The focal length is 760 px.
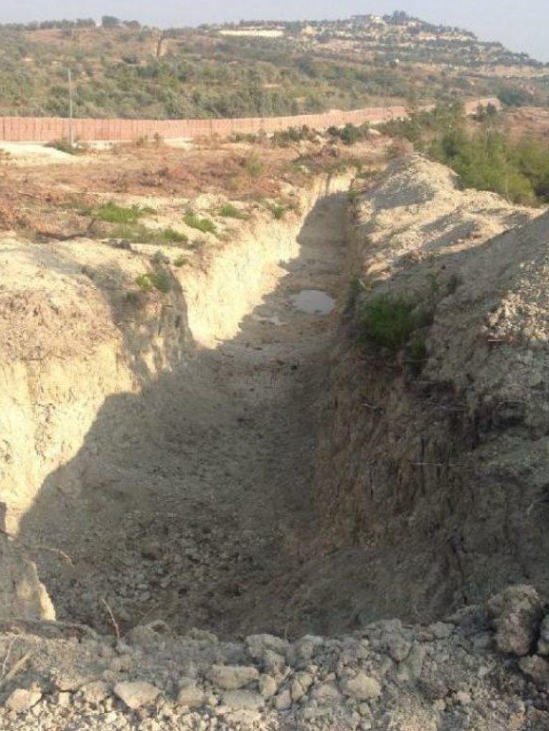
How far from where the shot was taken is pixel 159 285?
43.9ft

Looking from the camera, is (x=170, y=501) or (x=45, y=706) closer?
(x=45, y=706)

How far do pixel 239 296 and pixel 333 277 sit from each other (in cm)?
485

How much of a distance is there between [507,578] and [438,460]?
1847 mm

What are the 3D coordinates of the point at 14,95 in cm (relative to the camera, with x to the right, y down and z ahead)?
(-1574, -1638, 4565)

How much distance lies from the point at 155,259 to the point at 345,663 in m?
10.9

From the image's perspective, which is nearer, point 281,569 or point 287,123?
point 281,569

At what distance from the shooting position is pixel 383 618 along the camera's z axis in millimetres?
6435

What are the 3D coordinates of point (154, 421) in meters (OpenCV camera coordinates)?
(-1.87, 0.87, 11.84)

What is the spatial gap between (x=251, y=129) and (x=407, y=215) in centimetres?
2852

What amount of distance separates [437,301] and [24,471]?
229 inches

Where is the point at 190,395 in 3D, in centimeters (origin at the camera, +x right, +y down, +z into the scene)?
(-143, 52, 1302)

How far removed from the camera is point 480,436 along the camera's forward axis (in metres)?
7.17

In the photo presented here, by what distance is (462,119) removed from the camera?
44.7 m

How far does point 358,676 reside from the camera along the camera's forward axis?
14.2 feet

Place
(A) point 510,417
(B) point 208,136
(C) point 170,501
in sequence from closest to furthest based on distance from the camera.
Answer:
(A) point 510,417, (C) point 170,501, (B) point 208,136

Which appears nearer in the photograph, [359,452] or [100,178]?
[359,452]

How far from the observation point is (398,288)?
11.7 m

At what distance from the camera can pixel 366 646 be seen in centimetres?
461

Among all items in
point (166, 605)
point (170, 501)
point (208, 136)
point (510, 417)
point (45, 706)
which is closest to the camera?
point (45, 706)

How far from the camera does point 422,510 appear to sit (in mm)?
7244

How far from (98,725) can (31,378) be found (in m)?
6.66

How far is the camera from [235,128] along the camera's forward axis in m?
44.3
